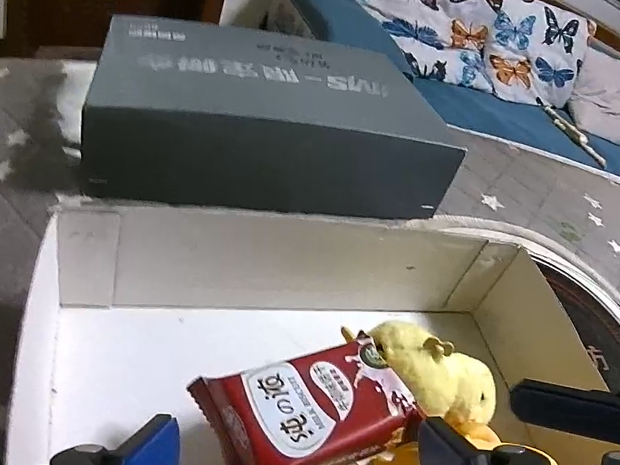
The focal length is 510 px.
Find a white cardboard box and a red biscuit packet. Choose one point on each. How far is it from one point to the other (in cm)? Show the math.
White cardboard box: at (144, 302), depth ≈ 26.1 cm
Red biscuit packet: at (288, 422), depth ≈ 17.2 cm
Gap across the image ≈ 8.9 cm
Depth gap = 26.1 - 17.2 = 8.9 cm
Distance = sqrt(gap across the image^2 + depth gap^2) = sqrt(8.9^2 + 8.9^2) = 12.6 cm
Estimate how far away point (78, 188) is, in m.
0.317
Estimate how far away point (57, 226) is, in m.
0.209
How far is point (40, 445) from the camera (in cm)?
18.0
